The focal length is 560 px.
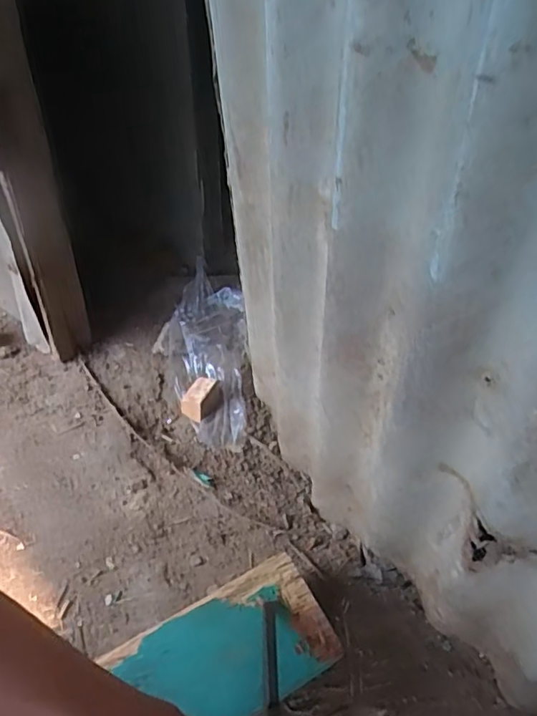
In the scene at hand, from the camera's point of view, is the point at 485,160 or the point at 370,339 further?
the point at 370,339

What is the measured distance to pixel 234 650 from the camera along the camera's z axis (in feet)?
1.470

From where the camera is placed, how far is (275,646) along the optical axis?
44.7 centimetres

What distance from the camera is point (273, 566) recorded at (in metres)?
0.487

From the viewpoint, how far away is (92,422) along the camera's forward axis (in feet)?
2.103

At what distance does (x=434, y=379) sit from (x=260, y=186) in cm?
20.0

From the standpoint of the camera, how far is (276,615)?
1.510 ft

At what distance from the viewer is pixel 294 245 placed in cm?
42.5

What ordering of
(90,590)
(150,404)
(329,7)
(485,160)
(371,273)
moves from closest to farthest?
(485,160) < (329,7) < (371,273) < (90,590) < (150,404)

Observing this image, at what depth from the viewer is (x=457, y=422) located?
0.341m

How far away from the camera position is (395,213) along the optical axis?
0.301 metres

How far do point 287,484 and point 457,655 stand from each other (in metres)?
0.226

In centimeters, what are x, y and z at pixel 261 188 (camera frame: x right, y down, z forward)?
(-0.5, -12.8, 42.5)

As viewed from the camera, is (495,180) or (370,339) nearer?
(495,180)

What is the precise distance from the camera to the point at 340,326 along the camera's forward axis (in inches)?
15.04

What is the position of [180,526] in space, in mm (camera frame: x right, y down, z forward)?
(-90, 171, 571)

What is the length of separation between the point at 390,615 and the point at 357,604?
0.100 feet

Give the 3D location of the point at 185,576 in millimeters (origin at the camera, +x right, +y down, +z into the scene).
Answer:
(-80, 210, 540)

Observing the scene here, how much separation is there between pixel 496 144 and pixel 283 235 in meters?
0.225

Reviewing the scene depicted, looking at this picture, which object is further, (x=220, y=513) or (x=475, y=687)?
(x=220, y=513)

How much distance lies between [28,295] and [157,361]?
6.72 inches

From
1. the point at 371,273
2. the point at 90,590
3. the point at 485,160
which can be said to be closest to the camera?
the point at 485,160

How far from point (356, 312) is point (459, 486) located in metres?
0.142
